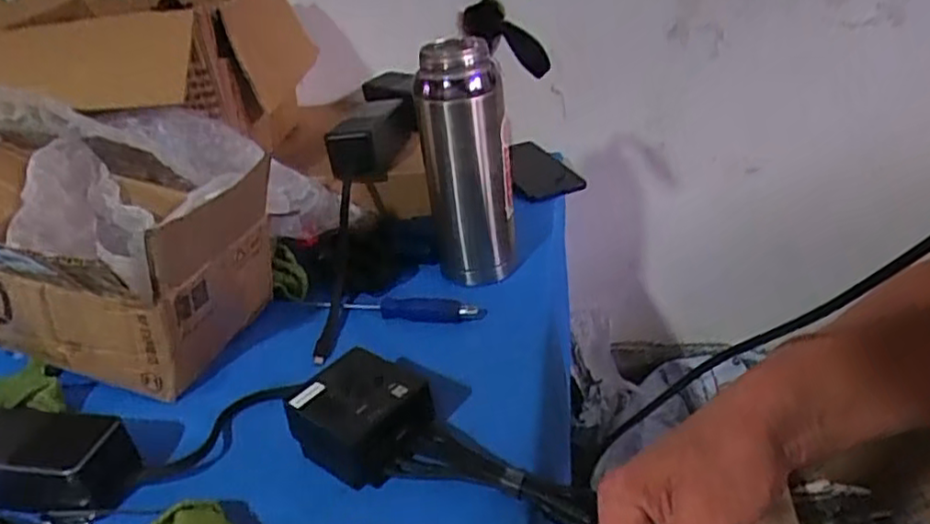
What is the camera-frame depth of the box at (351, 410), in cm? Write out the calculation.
Opposite edges: (398, 364), (319, 467)
Physical span across the view ~ 9.1 cm
Span in the image = sqrt((398 - 319)**2 + (467 - 364)**2) = 130 px
Focal length ~ 670 px
Distance = focal length * physical span / span in the image = 670 * 9.1 / 130 = 46.9 cm
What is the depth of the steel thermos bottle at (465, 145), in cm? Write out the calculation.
Opposite edges: (452, 37), (479, 286)
Physical span across the view ~ 23.4 cm
Span in the image = sqrt((479 - 452)**2 + (286 - 37)**2) = 250 px
Distance = focal length * physical span / span in the image = 670 * 23.4 / 250 = 62.7 cm
